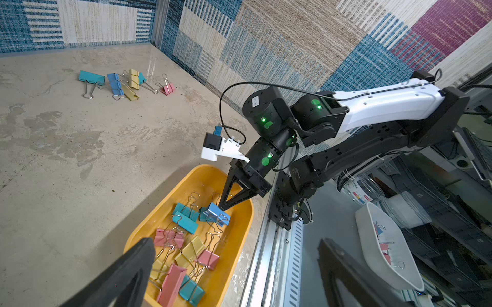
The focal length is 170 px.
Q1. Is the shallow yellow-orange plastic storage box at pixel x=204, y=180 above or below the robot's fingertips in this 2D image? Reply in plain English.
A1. In the 2D image, the shallow yellow-orange plastic storage box at pixel x=204, y=180 is above the robot's fingertips.

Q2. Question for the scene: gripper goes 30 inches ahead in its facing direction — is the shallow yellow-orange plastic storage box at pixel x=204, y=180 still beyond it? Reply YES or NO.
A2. NO

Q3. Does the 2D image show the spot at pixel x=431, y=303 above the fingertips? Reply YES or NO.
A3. NO.

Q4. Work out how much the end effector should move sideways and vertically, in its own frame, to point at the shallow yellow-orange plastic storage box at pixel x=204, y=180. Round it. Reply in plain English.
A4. It's 3 inches left and 7 inches down in the gripper's frame.

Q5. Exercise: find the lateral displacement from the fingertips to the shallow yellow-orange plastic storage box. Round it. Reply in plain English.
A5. Should be 3 inches left.

